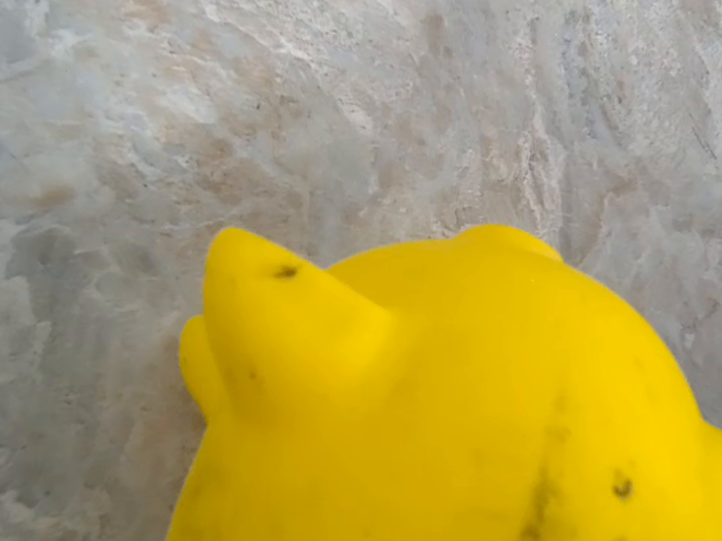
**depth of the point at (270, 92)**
about 19.4 centimetres

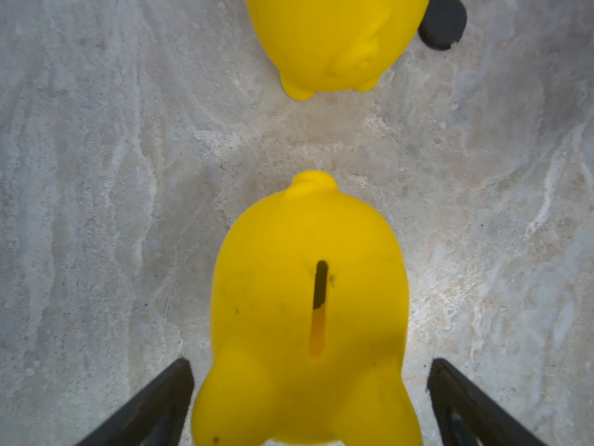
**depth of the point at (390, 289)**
about 9.3 centimetres

